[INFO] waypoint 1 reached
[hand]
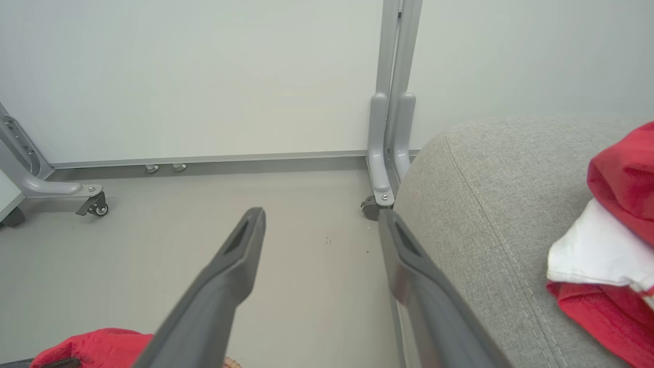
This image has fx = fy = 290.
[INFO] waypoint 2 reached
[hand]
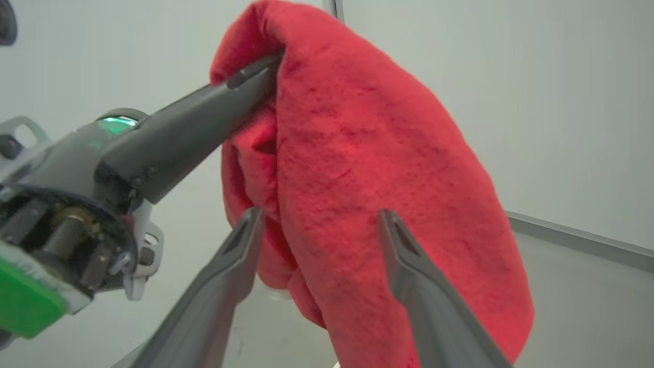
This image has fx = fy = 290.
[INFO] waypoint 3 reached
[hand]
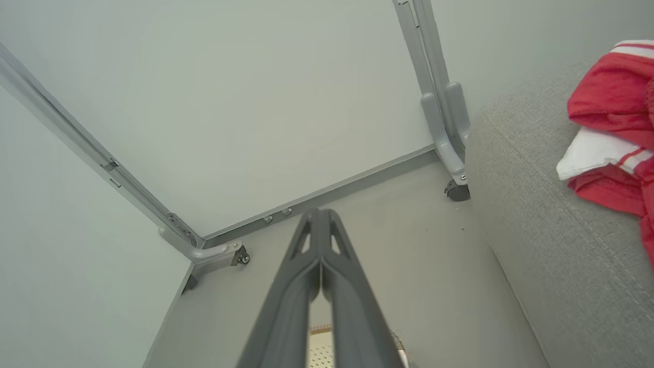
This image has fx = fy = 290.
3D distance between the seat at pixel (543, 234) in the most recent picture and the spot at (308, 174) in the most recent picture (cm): 71
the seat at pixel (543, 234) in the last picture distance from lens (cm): 30
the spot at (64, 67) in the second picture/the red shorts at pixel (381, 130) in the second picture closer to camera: red shorts at pixel (381, 130) in the second picture
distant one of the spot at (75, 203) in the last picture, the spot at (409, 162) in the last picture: spot at (409, 162) in the last picture
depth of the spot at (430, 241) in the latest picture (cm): 72
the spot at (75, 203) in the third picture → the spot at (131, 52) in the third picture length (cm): 43
